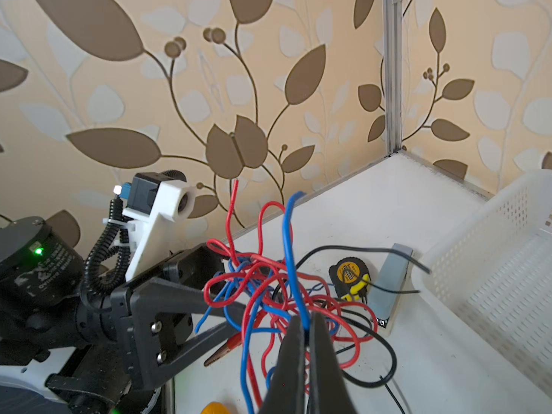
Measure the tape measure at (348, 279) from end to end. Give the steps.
Actual size ≈ 6.5 cm
Opposite edges: (333, 285), (368, 273)
Apparent size = √((368 - 333)² + (285 - 273)²) = 37 px
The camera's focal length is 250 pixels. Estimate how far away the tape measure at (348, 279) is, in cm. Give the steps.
Distance from the camera = focal length × actual size / apparent size = 250 × 6.5 / 37 = 43.9 cm
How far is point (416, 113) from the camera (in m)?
0.716
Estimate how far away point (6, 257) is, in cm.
18.2
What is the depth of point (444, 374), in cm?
34.8
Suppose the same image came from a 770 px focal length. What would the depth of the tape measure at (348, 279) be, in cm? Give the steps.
Distance from the camera = focal length × actual size / apparent size = 770 × 6.5 / 37 = 135.3 cm
